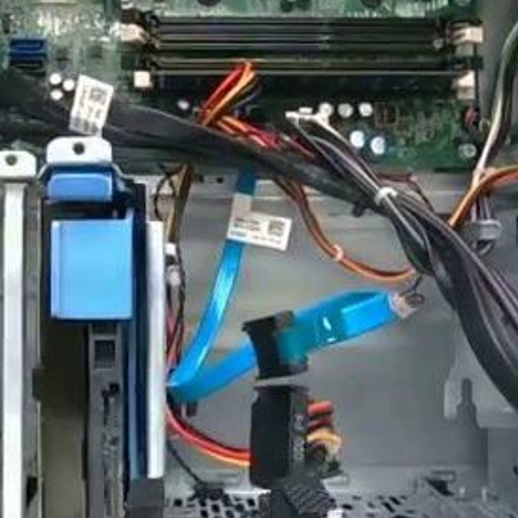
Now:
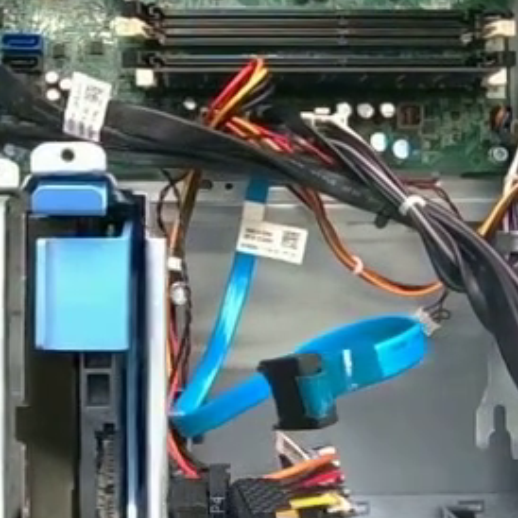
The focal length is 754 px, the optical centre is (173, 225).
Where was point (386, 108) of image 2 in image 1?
[364, 108]
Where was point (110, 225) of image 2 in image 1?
[114, 210]
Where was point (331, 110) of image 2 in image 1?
[314, 110]
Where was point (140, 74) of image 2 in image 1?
[138, 76]
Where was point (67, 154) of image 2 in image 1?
[78, 147]
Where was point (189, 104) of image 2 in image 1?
[183, 104]
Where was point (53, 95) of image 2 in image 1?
[57, 95]
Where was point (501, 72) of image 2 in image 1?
[470, 75]
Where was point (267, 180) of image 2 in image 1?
[255, 174]
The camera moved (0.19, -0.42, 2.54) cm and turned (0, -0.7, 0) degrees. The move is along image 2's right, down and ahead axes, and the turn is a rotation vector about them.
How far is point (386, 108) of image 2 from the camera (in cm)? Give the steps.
In image 1: (364, 108)
Lens distortion: small
Without the rotation = (364, 108) rotated by (0, 0.7, 0) degrees = (374, 108)
Disparity in x = 374 - 386 = -12 px
Pixels from centre = 374 - 173 = 201 px
Depth = (focal length * move right - pixels from centre * move ahead) / disparity = (754 * 0.19 - 201 * 2.54) / (-12) = (143.26 - 510.54) / (-12) = -367.28 / (-12) = 30.6 cm
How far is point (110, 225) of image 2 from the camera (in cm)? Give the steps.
In image 1: (114, 210)
Lens distortion: small
Without the rotation = (114, 210) rotated by (0, 0.7, 0) degrees = (123, 210)
Disparity in y = 210 - 225 = -15 px
Pixels from centre = 210 - 225 = -15 px
Depth = (focal length * move down - pixels from centre * move ahead) / disparity = (754 * (-0.42) - (-15) * 2.54) / (-15) = (-316.68 - (-38.1)) / (-15) = -278.58 / (-15) = 18.6 cm
